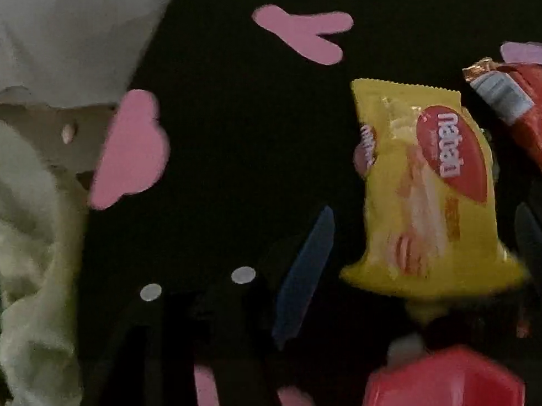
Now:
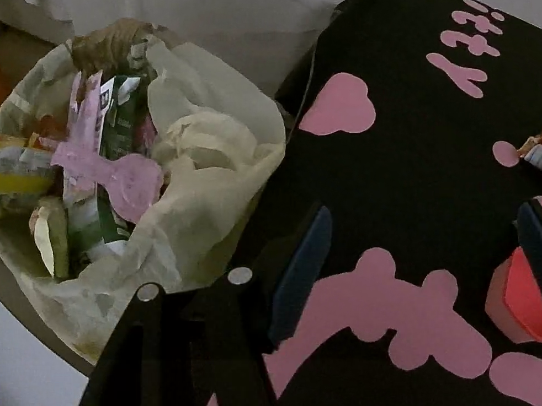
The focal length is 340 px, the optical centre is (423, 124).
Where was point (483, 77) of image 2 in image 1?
[345, 24]
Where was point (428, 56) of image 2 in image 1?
[254, 14]
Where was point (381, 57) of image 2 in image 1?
[186, 41]
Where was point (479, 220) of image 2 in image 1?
[334, 299]
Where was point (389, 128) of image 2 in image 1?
[185, 168]
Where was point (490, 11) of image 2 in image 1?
out of view
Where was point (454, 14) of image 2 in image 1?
out of view
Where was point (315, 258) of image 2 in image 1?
on the gripper
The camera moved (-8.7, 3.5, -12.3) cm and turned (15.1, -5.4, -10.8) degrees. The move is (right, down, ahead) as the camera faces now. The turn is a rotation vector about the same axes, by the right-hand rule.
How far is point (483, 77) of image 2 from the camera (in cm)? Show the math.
Same point in image 1: (345, 24)
Lens distortion: too large to triangulate
Depth ≈ 35.7 cm
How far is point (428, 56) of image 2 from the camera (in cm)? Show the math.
Same point in image 1: (254, 14)
Lens distortion: too large to triangulate
Depth ≈ 35.0 cm
